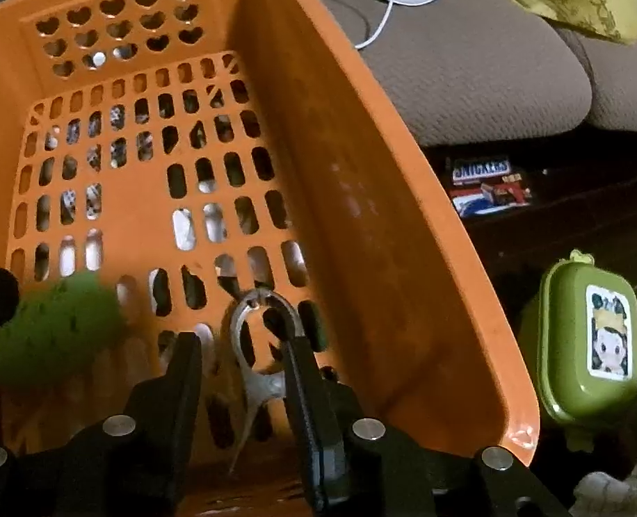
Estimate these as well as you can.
Comparing point (375, 433) and point (571, 288), the more distant object is point (571, 288).
The range from the camera to point (238, 301) is 20 centimetres.
Judging by eye, point (307, 349) is 11 centimetres from the camera.
Judging by eye, point (204, 249) is 21 centimetres from the camera.
